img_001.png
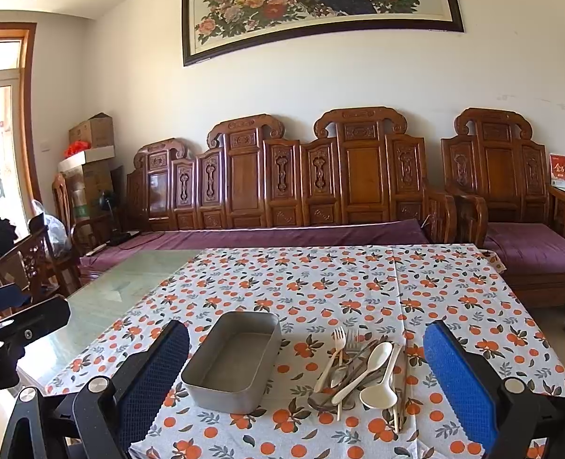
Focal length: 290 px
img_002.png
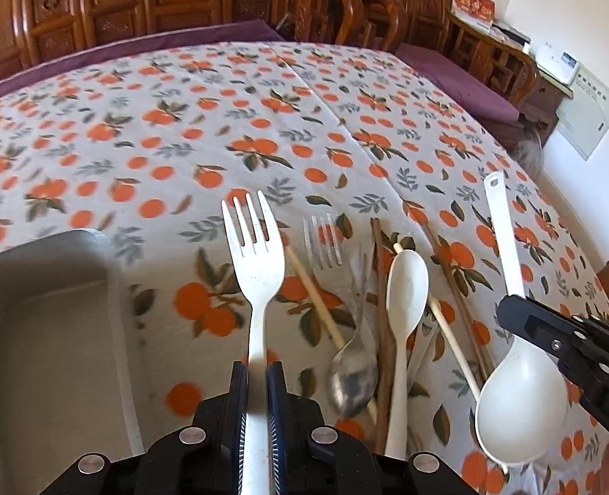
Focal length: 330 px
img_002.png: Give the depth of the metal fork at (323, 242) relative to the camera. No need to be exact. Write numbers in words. two hundred forty-six millimetres
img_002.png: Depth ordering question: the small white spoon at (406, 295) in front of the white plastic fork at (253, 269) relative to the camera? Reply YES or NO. NO
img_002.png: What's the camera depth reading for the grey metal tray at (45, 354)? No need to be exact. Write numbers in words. one hundred fifty-one millimetres
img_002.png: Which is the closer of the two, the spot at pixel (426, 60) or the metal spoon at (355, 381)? the metal spoon at (355, 381)
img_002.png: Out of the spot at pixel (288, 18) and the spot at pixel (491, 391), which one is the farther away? the spot at pixel (288, 18)
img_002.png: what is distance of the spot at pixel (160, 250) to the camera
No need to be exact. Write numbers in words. two hundred seventeen millimetres
